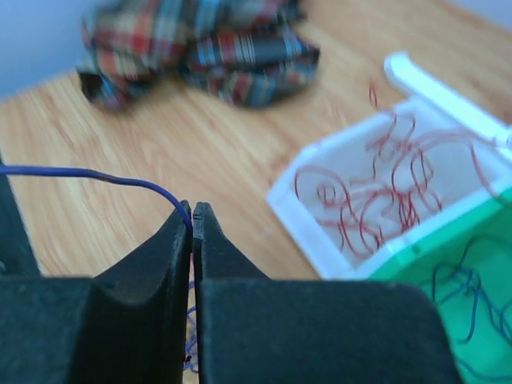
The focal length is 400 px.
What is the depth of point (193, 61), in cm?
52.1
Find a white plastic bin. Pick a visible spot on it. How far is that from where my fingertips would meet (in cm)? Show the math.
Where the fingertips would meet: at (195, 212), depth: about 14.9 cm
White plastic bin: at (351, 218), depth: about 40.2 cm
Forward = object depth - fingertip depth = 40.2 - 14.9 = 25.3 cm
Right of the fingertips: about 14.9 cm
Down from the fingertips: about 3.9 cm
Straight-line distance = sqrt(forward^2 + right^2 + down^2) = sqrt(25.3^2 + 14.9^2 + 3.9^2) = 29.6 cm
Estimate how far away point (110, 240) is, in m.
0.42
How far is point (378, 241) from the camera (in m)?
0.38
